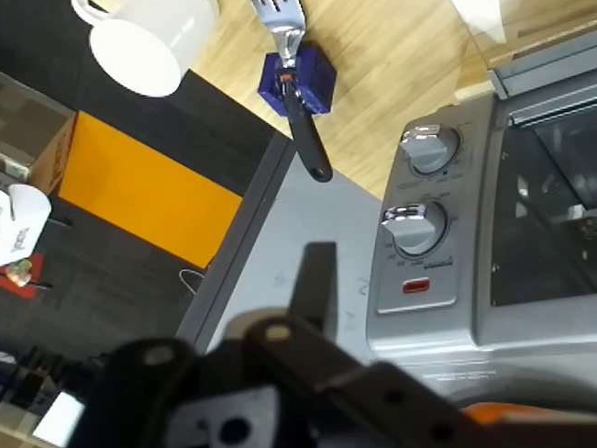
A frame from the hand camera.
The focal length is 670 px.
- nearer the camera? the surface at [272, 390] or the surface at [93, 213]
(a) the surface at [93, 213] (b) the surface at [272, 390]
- (b) the surface at [272, 390]
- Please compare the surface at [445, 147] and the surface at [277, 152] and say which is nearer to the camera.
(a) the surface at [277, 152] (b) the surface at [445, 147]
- (b) the surface at [445, 147]
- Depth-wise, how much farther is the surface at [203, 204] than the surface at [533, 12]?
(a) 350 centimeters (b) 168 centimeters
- (b) 168 centimeters
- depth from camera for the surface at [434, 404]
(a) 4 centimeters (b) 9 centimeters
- (b) 9 centimeters
